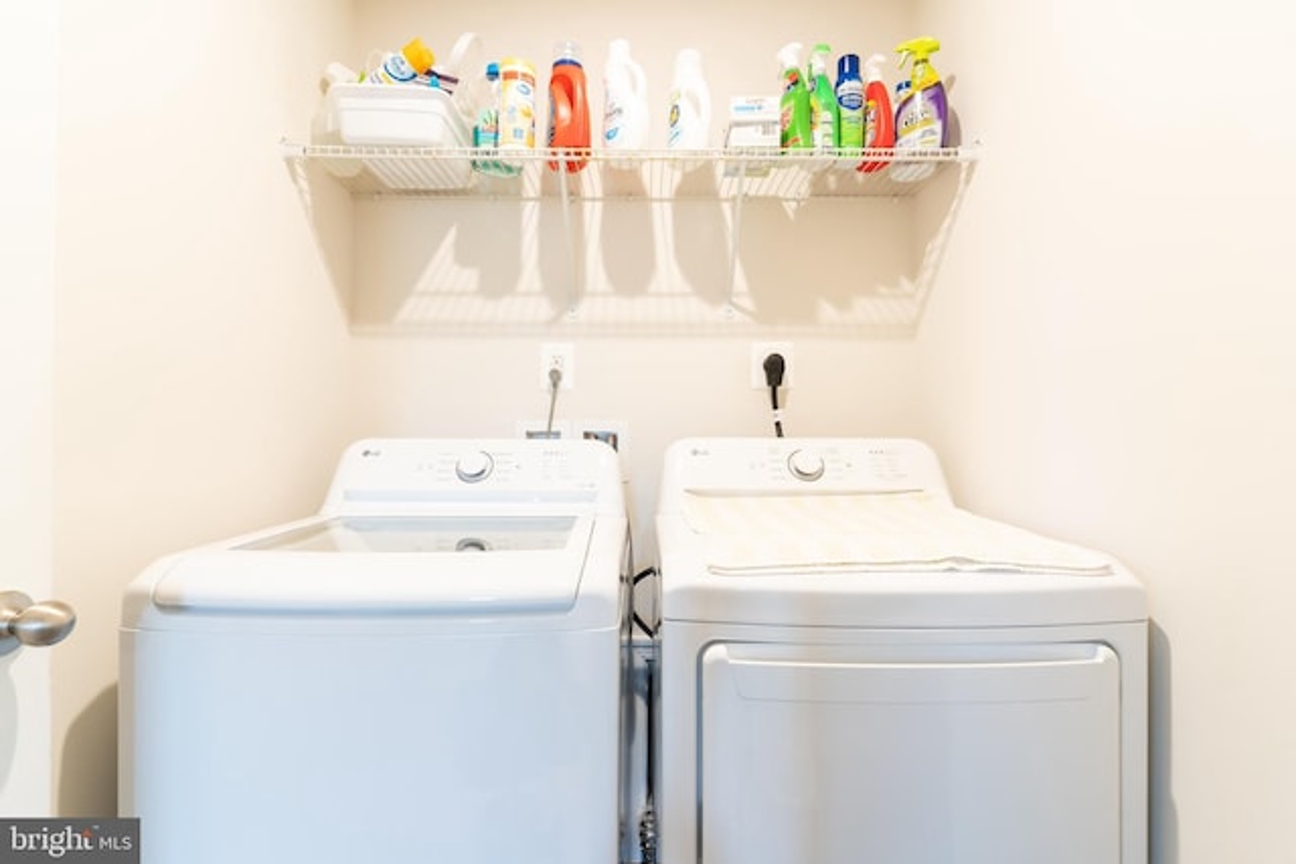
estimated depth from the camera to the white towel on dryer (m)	1.12
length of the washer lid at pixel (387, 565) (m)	0.54
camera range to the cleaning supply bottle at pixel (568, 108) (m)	1.45
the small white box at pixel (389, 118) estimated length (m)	0.28
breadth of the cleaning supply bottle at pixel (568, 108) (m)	0.08
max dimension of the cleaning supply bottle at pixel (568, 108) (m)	0.25
